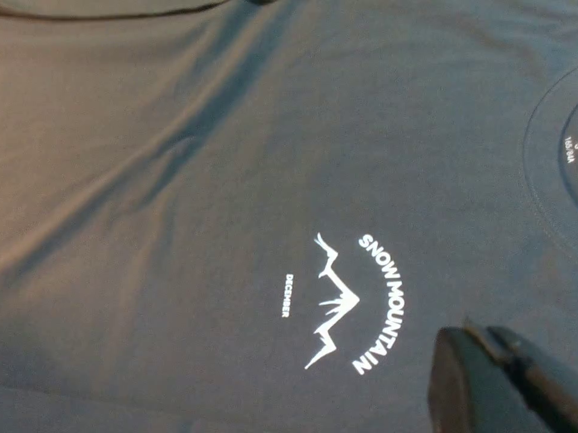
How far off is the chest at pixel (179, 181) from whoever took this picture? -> Approx. 39.4 cm.
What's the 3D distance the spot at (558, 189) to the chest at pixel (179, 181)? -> Approx. 25.4 cm.
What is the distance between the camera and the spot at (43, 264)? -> Approx. 37.6 cm.
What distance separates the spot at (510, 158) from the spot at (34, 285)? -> Approx. 33.4 cm.
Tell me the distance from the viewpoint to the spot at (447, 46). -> Approx. 41.8 cm.
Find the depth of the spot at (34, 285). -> Approx. 37.1 cm.
